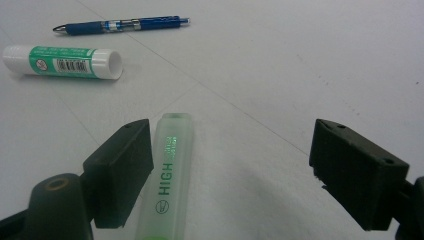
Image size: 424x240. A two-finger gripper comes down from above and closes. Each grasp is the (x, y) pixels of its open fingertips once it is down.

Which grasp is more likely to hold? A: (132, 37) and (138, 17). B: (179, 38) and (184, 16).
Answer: A

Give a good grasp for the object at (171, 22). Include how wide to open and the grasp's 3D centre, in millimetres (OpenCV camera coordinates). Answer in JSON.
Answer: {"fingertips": [[133, 38], [143, 17]], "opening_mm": 42, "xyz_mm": [-79, -103, 238]}

